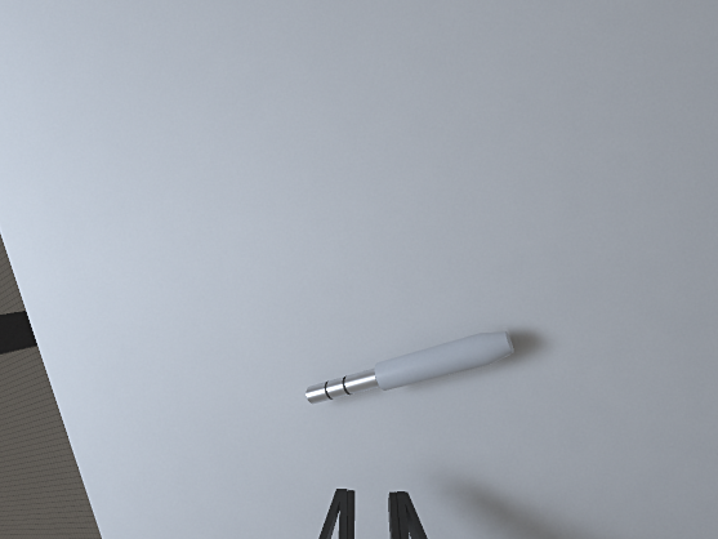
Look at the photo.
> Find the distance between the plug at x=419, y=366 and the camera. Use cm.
Roughly 11.9 cm from the viewpoint.
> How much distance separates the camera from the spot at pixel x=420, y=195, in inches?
4.9 in or so.
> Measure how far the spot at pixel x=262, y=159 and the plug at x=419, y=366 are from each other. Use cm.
~9.1 cm
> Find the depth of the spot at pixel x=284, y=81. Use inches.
It's about 5.5 in away.
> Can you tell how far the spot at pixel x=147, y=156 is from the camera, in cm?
Roughly 17.0 cm from the viewpoint.
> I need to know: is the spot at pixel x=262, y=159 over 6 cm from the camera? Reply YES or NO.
YES
